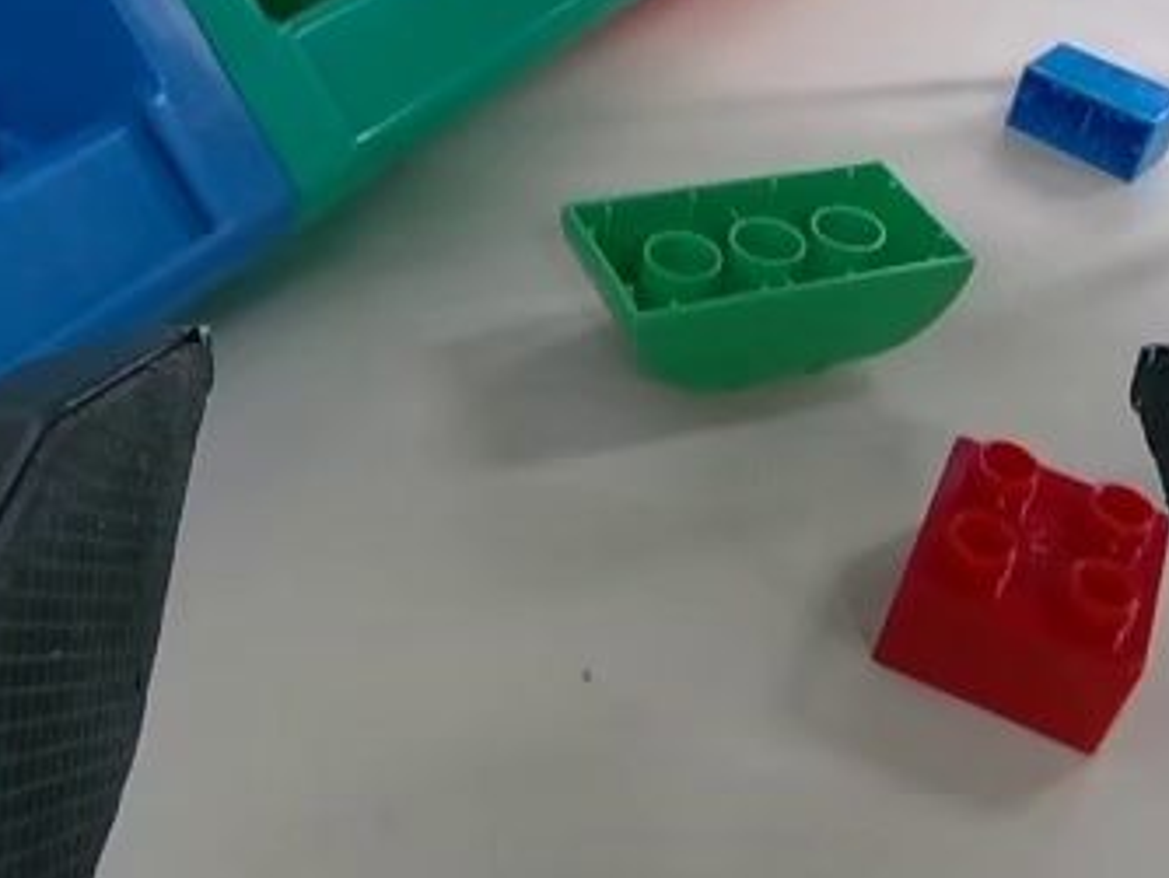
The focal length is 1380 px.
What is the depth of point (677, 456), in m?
0.211
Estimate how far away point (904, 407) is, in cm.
22.3
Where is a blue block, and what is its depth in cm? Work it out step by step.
Position in the image: (1097, 113)
Edge pixels: (1077, 156), (1115, 66)
Size in pixels = √((1115 - 1077)² + (156 - 66)²) = 98 px
Physical size ≈ 2.1 cm
Distance = focal length · physical size / size in pixels = 1380 · 2.1 / 98 = 29.6 cm
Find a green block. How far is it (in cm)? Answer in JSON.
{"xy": [757, 281], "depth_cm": 21.7}
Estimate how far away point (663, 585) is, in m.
0.191
